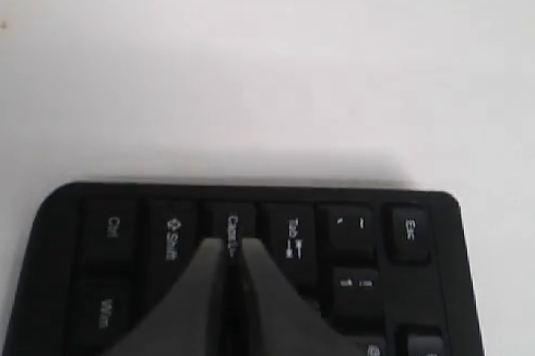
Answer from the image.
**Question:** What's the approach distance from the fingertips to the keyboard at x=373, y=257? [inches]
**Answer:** Approximately 1.9 in.

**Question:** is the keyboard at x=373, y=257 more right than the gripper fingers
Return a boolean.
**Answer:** True

